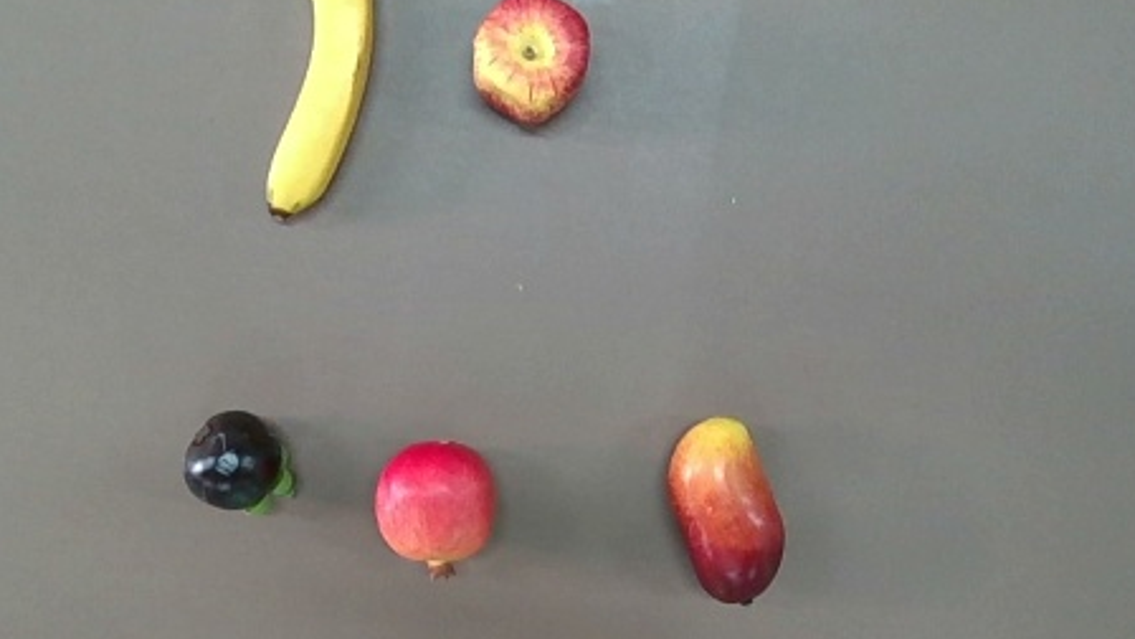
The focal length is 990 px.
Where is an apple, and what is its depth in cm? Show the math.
Position in the image: (533, 41)
Endpoints: (480, 31), (582, 82)
Size in pixels = √((582 − 480)² + (82 − 31)²) = 114 px
Actual size ≈ 6.5 cm
Depth = focal length × actual size / size in pixels = 990 × 6.5 / 114 = 56.4 cm
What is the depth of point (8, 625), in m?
0.687
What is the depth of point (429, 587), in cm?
67.7
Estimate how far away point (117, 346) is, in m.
0.646
